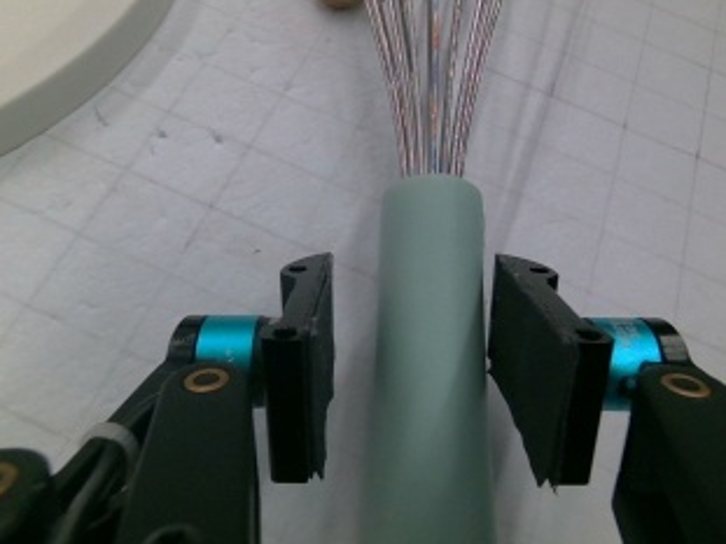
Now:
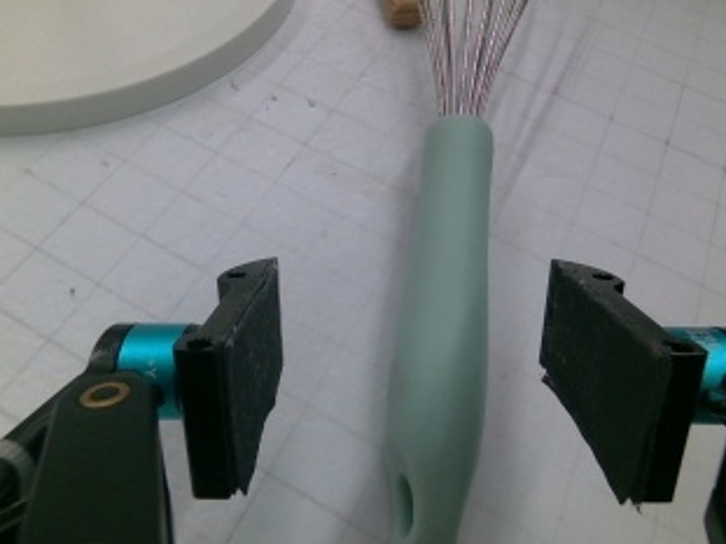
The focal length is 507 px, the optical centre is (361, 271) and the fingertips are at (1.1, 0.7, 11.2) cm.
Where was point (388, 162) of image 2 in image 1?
[332, 223]
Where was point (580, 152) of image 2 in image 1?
[590, 181]
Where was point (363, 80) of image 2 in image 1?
[289, 94]
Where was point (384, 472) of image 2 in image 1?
out of view
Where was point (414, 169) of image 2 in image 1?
[370, 234]
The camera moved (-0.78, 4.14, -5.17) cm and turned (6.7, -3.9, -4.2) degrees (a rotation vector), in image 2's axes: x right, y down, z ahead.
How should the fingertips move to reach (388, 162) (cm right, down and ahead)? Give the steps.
Match in image 1: (332, 223)
Lens distortion: small
Without the rotation = (332, 223) rotated by (-6.7, 3.9, 4.2) degrees = (368, 282)
Parallax in y = 282 - 162 = 120 px
Pixels from centre = 282 - 271 = 11 px
Depth = (focal length * move down - pixels from centre * move ahead) / parallax = (507 * 4.14 - 11 * (-5.17)) / 120 = (2098.98 - (-56.87)) / 120 = 2155.85 / 120 = 18.0 cm
Right of the camera = (x - centre x) * depth / focal length = (388 - 361) * 18.0 / 507 = 1.0 cm
Down from the camera = (y - centre y) * depth / focal length = (162 - 271) * 18.0 / 507 = -3.9 cm
From the fingertips = (right, down, depth) - fingertips = (1.0, -3.9, 18.0) - (1.1, 0.7, 11.2) = (-0.1, -4.6, 6.8) cm
Between the fingers? no
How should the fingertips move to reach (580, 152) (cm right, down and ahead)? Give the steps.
Match in image 1: (590, 181)
Lens distortion: small
Without the rotation = (590, 181) rotated by (-6.7, 3.9, 4.2) degrees = (634, 258)
Parallax in y = 258 - 152 = 106 px
Pixels from centre = 258 - 271 = -13 px
Depth = (focal length * move down - pixels from centre * move ahead) / parallax = (507 * 4.14 - (-13) * (-5.17)) / 106 = (2098.98 - 67.21) / 106 = 2031.77 / 106 = 19.2 cm
Right of the camera = (x - centre x) * depth / focal length = (580 - 361) * 19.2 / 507 = 8.3 cm
Down from the camera = (y - centre y) * depth / focal length = (152 - 271) * 19.2 / 507 = -4.5 cm
From the fingertips = (right, down, depth) - fingertips = (8.3, -4.5, 19.2) - (1.1, 0.7, 11.2) = (7.2, -5.2, 8.0) cm
Between the fingers? no
